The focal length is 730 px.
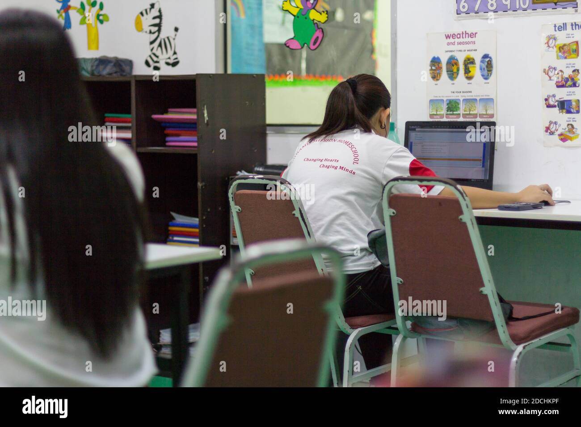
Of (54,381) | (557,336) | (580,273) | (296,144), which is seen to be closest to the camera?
(54,381)

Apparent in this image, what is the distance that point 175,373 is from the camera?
5.99 feet

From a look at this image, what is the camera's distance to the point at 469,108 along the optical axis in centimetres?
317

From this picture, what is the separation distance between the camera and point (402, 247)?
6.67ft

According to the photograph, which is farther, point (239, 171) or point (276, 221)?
point (239, 171)

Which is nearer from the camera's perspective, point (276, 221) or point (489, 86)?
point (276, 221)

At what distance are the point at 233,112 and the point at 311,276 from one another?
2.50 meters

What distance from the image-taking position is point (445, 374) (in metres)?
2.66

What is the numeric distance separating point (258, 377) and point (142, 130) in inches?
99.2

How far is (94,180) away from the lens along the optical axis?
99cm

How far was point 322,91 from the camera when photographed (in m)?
3.59

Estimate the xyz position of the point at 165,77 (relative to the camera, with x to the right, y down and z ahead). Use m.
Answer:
(-0.56, -0.61, 3.29)

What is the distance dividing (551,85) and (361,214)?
1.15 m

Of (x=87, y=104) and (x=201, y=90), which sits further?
(x=201, y=90)

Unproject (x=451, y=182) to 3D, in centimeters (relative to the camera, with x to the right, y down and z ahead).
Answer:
(41, -8, 185)

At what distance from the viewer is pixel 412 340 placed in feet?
10.7

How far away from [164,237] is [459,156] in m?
1.49

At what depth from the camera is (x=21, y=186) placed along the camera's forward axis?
952 millimetres

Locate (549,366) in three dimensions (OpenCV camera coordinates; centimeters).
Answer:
(107, 63, 304)

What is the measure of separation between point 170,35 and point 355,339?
234 cm

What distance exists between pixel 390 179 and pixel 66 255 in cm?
133

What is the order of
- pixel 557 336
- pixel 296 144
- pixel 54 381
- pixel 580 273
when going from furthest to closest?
pixel 296 144 → pixel 580 273 → pixel 557 336 → pixel 54 381

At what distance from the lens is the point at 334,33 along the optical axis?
3.53 meters
